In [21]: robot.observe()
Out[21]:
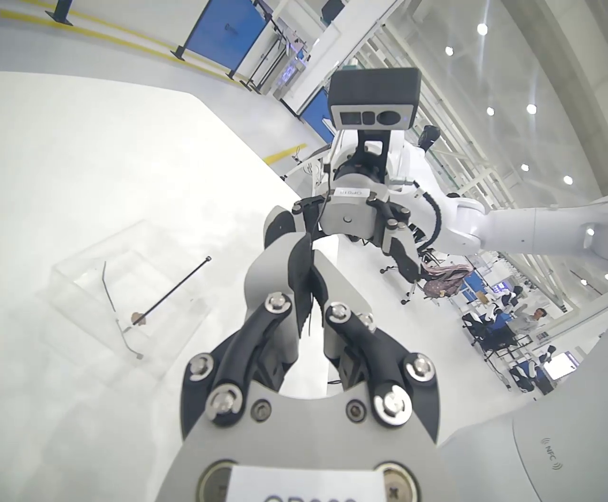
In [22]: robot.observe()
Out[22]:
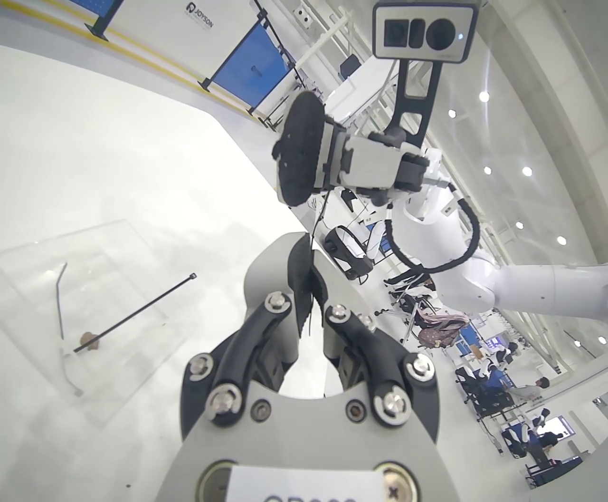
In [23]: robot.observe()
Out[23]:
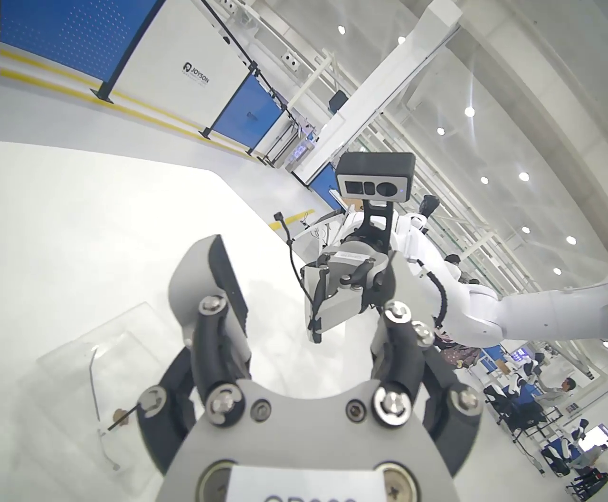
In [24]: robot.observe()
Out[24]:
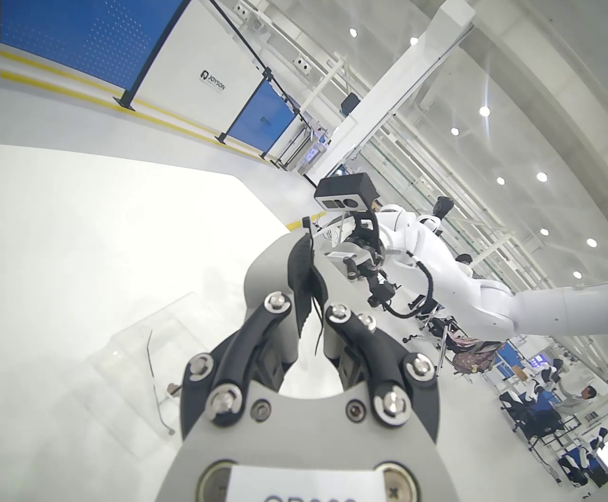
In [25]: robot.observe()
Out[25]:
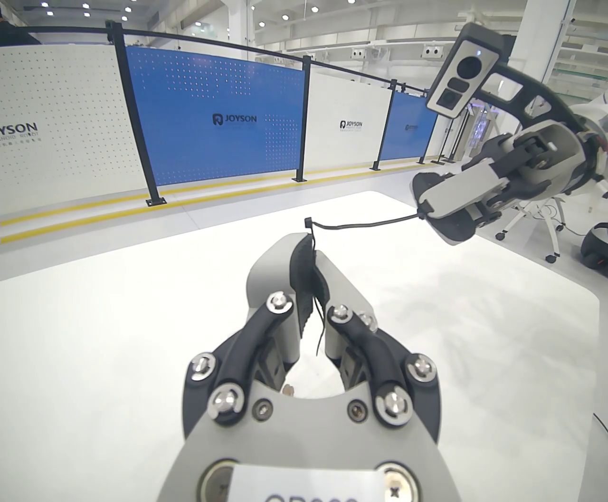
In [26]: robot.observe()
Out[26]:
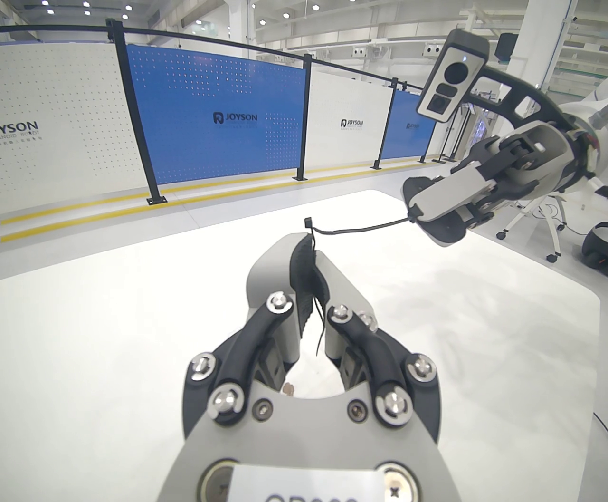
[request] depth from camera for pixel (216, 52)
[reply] 1.71 m.
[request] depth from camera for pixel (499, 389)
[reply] 0.23 m.
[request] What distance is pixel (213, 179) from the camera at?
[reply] 2.02 m.
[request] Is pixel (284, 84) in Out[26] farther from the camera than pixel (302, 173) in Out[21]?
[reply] No.
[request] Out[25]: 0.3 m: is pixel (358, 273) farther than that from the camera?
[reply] Yes.
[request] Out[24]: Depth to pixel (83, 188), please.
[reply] 0.28 m.
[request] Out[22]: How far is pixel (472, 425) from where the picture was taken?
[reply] 3.19 m.
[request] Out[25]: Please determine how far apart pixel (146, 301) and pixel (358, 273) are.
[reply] 0.32 m.
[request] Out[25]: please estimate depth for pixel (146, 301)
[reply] 0.29 m.
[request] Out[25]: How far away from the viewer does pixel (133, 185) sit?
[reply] 1.63 m.
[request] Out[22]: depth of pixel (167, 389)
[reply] 0.17 m.
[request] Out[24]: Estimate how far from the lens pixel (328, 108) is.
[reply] 4.90 m.
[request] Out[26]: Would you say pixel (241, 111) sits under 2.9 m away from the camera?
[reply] Yes.
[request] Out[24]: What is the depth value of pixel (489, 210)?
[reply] 4.61 m.
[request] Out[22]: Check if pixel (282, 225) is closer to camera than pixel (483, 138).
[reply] Yes.
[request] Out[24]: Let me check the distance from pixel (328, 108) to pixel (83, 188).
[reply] 5.57 m.
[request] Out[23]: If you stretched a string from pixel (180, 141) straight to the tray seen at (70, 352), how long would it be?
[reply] 2.72 m.
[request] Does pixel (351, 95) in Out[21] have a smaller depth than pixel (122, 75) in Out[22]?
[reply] Yes.
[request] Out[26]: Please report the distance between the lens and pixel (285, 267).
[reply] 0.10 m.
